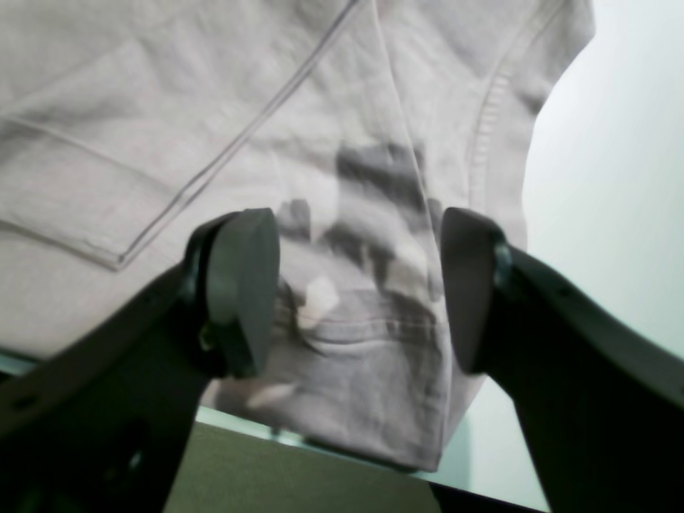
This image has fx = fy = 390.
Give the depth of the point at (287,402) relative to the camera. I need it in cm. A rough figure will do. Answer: 18 centimetres
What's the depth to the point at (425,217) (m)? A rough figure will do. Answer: 0.18 metres
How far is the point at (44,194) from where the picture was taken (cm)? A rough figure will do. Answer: 16 centimetres
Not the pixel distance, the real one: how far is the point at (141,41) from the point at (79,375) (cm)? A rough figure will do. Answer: 14 centimetres
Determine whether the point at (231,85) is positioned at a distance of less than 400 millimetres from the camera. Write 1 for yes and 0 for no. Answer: 1
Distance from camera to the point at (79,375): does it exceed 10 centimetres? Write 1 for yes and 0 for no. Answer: 0
